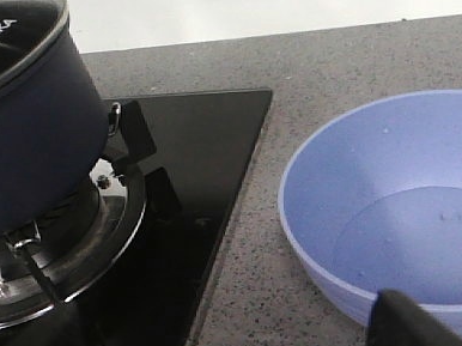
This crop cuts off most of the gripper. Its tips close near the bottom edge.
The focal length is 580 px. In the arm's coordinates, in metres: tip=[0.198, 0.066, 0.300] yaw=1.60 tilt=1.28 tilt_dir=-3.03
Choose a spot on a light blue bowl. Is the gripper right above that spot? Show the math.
Light blue bowl: at (455, 198)
Where the gripper would land: below the image
Gap right in the image ~ 0.097 m
Gap up in the image ~ 0.185 m
Image right, in the arm's axes = (cos(yaw), sin(yaw)) = (cos(1.60), sin(1.60)) = (-0.029, 1.000)
Image up, in the arm's axes = (-sin(yaw), cos(yaw)) = (-1.000, -0.029)
Move = gap right * image right + gap up * image up = 0.097 * (-0.029, 1.000) + 0.185 * (-1.000, -0.029) = (-0.188, 0.092) m
New position = tip + move = (0.198, 0.066) + (-0.188, 0.092) = (0.010, 0.158) m
Length of the move = sqrt((-0.188)**2 + 0.092**2) = 0.209 m
Lined up (within 0.02 m)? 0.209 >= 0.02, so no
